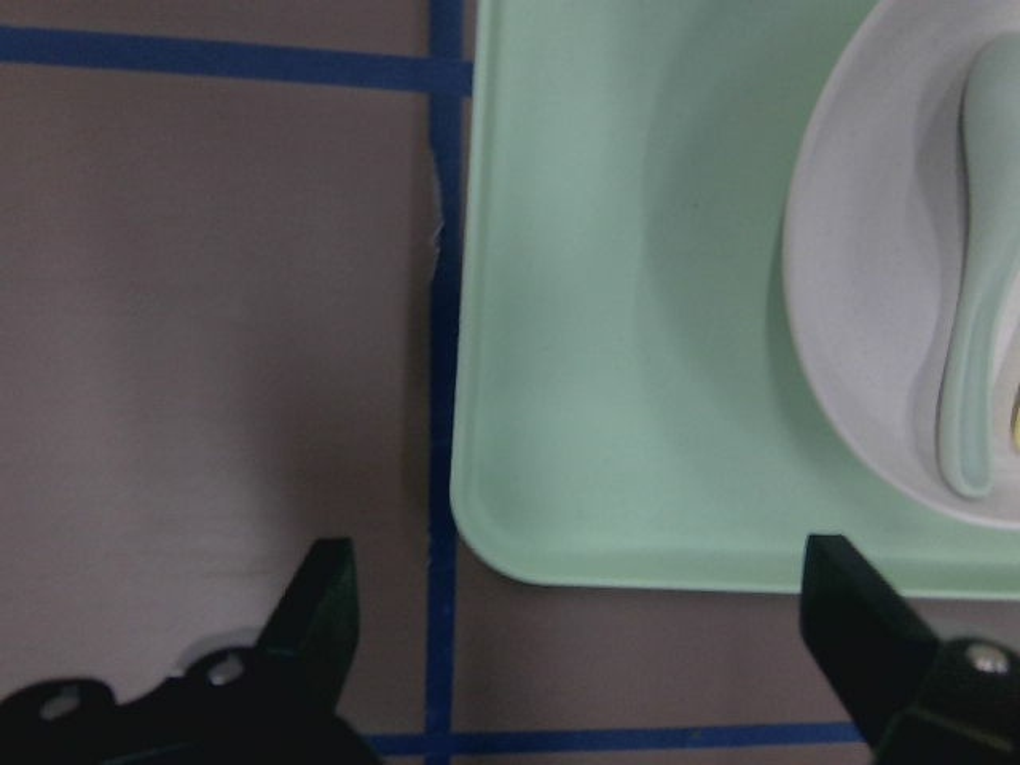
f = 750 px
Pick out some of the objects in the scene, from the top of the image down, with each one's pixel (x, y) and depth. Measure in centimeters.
1. light green spoon: [992, 94]; 22.1 cm
2. white bowl: [874, 233]; 24.0 cm
3. light green tray: [635, 407]; 24.8 cm

